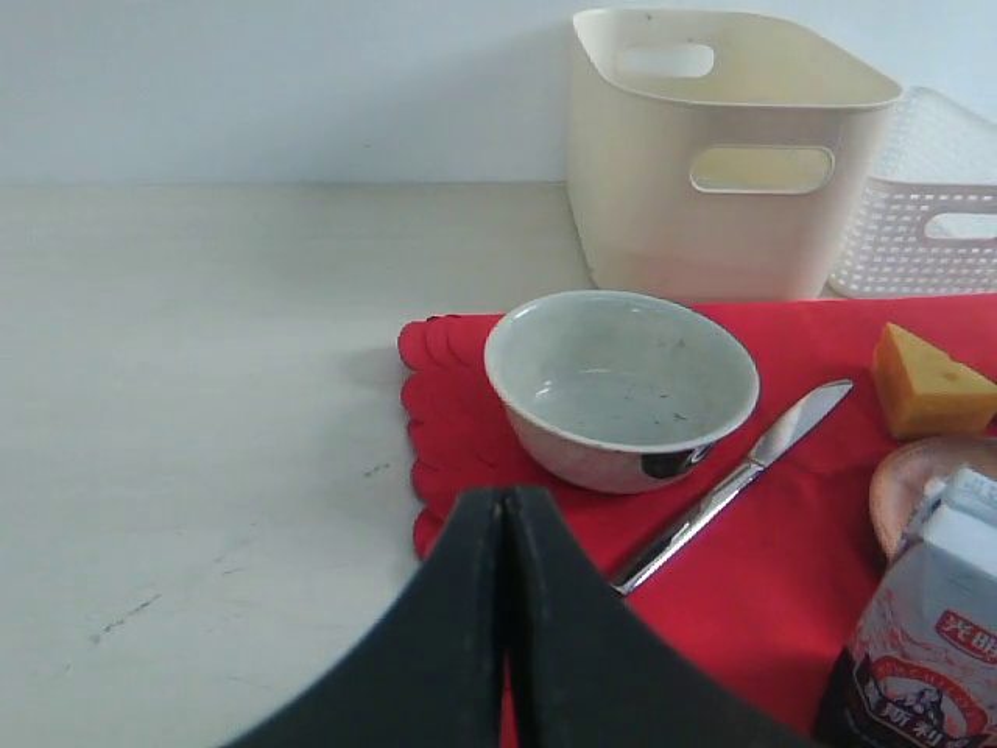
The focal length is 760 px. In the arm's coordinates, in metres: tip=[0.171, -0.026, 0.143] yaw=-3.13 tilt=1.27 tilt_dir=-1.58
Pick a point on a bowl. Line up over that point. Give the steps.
Bowl: at (622, 382)
Going straight down, the gripper lands: below the picture
Error right in the picture ≈ 0.075 m
Error up in the picture ≈ 0.232 m
Picture right, in the arm's axes = (cos(yaw), sin(yaw)) = (cos(-3.13), sin(-3.13)) = (-1.000, -0.012)
Picture up, in the arm's axes = (-sin(yaw), cos(yaw)) = (0.012, -1.000)
Move = error right × picture right + error up × picture up = 0.075 × (-1.000, -0.012) + 0.232 × (0.012, -1.000) = (-0.072, -0.233) m
Target = tip + move = (0.171, -0.026) + (-0.072, -0.233) = (0.099, -0.259) m
Distance to move = √((-0.072)² + (-0.233)²) = 0.244 m
Lined up before moving (within 0.02 m)? 0.244 ≥ 0.02, so no
